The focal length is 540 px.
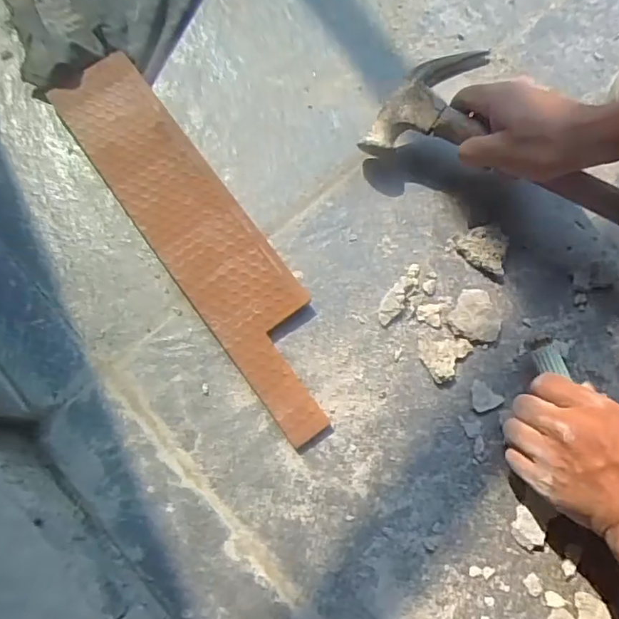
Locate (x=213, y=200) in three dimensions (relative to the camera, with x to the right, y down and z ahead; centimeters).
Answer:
(-8.6, -9.8, 47.8)

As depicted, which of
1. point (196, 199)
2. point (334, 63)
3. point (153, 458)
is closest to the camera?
point (153, 458)

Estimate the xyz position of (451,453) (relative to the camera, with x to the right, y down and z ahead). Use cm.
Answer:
(11.5, 11.6, 43.3)

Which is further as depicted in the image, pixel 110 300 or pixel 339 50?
pixel 339 50

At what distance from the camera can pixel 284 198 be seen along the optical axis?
501 millimetres

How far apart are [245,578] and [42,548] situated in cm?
15.9

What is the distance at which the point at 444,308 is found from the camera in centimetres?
46.5

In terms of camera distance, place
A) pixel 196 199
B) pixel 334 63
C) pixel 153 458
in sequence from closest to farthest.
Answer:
pixel 153 458 < pixel 196 199 < pixel 334 63

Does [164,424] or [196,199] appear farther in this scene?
[196,199]

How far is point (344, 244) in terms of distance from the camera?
0.487 metres

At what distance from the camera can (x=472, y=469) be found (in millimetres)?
430

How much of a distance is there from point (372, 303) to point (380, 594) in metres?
0.229

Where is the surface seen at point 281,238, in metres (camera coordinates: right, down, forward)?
(-0.025, -0.064, 0.487)

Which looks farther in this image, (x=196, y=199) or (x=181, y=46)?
(x=181, y=46)

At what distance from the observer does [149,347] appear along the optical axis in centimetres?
45.5

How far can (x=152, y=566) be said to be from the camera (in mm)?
403

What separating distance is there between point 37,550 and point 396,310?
12.11 inches

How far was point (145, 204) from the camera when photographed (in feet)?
1.570

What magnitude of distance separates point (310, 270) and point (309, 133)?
142 millimetres

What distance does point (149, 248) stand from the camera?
1.560 feet

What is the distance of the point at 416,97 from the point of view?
0.466 meters

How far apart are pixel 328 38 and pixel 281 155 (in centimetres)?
14.7

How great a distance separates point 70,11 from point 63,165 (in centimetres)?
17.7
